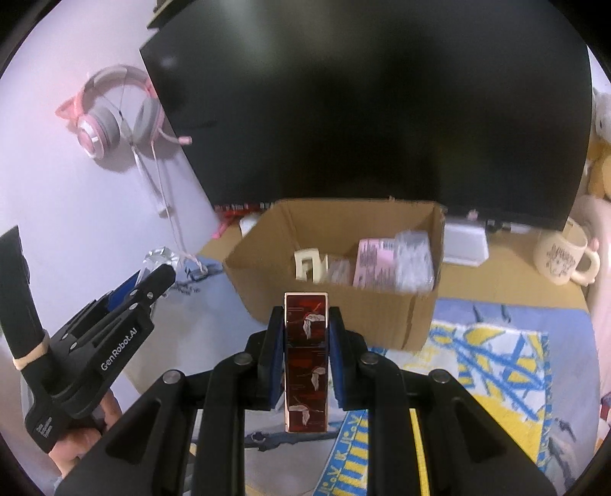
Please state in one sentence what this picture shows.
The picture shows a black gripper holding a narrow dark red box above a cluttered desk, with an open cardboard box and a large black screen behind it.
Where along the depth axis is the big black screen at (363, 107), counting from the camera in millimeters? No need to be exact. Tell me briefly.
Around 212 millimetres.
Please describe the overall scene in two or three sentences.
The scene is a desk with a large dark screen at the back, an open cardboard box containing several small items, and a pale mug on the right. A pair of pink and white headphones hangs at the upper left, and a blue, yellow and white patterned cloth lies on the desk. In the foreground, a black gripper holds a slim dark red item, and part of a hand is visible at the lower left.
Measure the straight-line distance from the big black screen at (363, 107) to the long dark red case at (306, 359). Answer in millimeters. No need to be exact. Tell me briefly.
Just about 243 millimetres.
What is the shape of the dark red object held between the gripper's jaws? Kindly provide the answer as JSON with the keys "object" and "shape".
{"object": "dark red object", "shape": "long, narrow rectangular box"}
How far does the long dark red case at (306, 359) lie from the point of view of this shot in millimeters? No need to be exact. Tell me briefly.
100 millimetres, roughly.
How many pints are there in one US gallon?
Eight pints
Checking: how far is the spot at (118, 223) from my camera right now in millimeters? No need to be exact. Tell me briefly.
Approximately 356 millimetres.
